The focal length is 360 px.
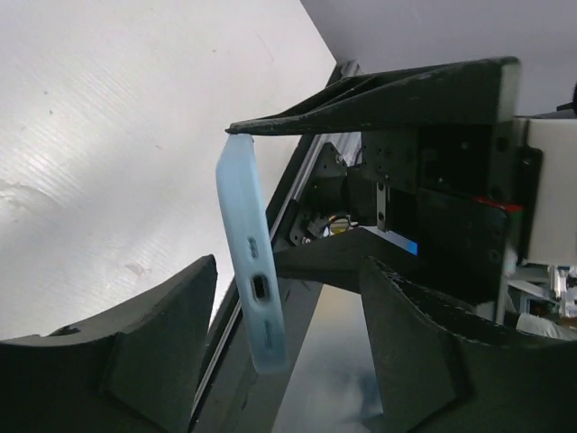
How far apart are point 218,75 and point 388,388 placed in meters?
0.43

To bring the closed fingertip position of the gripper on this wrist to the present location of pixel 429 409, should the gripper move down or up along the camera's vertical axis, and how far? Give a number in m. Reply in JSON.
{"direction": "down", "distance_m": 0.023}

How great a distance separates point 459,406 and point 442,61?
69.9 cm

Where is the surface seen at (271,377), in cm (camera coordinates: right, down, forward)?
(-2.7, 21.3, 48.3)

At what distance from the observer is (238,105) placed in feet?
1.53

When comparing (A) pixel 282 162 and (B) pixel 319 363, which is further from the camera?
(B) pixel 319 363

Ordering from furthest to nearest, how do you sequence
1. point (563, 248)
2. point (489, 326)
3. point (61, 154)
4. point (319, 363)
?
1. point (319, 363)
2. point (61, 154)
3. point (563, 248)
4. point (489, 326)

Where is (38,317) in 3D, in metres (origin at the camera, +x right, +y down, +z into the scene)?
(-0.212, 0.080, 0.294)

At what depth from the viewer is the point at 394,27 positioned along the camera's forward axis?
613 mm

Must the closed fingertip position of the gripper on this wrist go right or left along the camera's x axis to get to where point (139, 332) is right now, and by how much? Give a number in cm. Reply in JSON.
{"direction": "left", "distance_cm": 3.1}

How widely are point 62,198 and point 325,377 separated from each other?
0.47m

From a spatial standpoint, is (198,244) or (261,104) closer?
(198,244)

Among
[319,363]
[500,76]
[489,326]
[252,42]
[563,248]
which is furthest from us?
[319,363]

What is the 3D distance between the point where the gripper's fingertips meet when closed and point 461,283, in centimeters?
8.9

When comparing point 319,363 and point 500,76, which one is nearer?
point 500,76

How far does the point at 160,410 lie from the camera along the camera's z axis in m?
0.09

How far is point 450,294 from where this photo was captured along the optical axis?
0.528 feet

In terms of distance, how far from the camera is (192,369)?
0.12 metres

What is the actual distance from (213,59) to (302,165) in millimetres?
201

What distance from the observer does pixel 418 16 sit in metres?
0.58

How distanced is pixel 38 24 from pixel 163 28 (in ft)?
0.41

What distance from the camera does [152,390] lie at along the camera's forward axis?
0.08 metres

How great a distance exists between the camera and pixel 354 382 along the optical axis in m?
0.65

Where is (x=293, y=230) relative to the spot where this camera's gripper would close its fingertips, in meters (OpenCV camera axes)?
(0.005, -0.005, 0.375)

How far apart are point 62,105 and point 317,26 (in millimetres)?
498

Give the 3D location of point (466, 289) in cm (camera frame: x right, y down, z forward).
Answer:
(8.4, 3.2, 16.9)

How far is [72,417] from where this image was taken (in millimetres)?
58
